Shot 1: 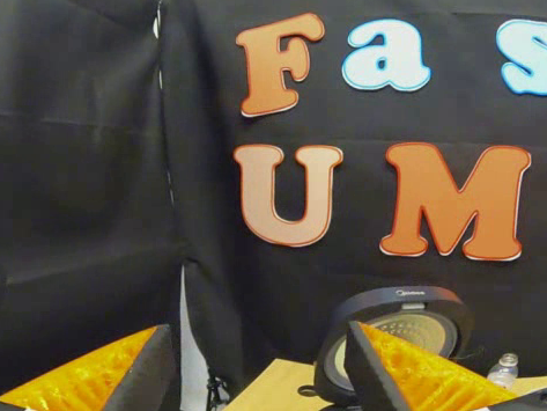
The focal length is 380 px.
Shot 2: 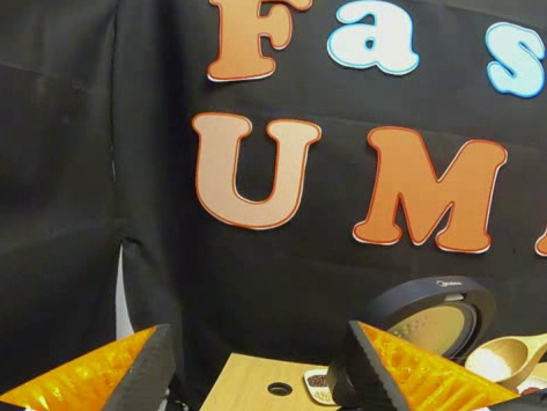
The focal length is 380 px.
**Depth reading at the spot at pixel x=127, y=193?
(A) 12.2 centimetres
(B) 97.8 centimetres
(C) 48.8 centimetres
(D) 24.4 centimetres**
B

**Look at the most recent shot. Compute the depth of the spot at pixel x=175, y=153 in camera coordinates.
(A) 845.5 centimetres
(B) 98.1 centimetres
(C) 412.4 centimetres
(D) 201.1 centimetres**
B

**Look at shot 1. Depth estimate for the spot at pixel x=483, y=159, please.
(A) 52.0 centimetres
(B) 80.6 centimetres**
B

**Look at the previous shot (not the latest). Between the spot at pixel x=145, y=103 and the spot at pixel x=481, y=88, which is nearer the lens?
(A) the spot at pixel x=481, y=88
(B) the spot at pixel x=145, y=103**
A

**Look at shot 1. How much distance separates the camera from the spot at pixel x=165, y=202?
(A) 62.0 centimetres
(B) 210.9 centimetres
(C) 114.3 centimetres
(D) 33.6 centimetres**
C

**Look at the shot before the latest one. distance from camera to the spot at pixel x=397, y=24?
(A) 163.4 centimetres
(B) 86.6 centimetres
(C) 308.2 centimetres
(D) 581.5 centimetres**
B

